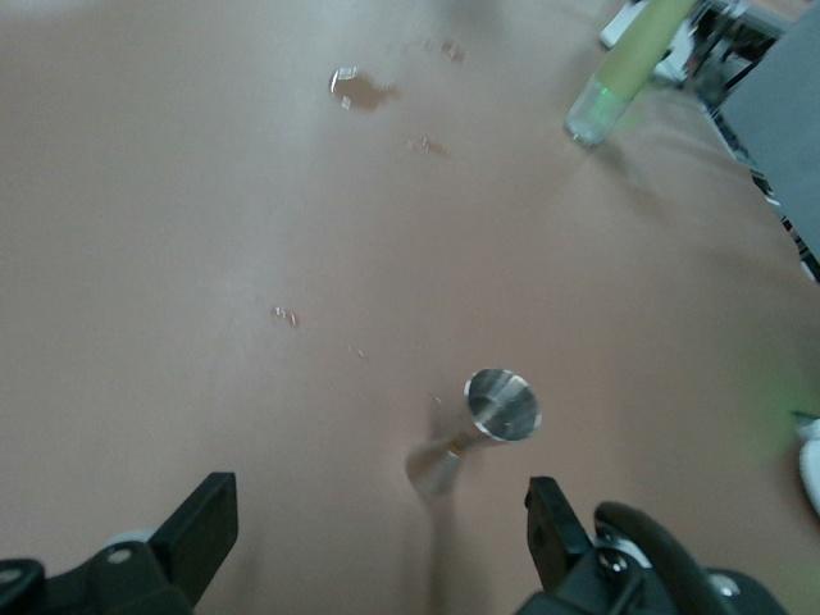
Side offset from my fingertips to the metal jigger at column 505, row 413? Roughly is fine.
Right 7 centimeters.

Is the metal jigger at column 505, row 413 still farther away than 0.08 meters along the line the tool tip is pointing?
Yes.

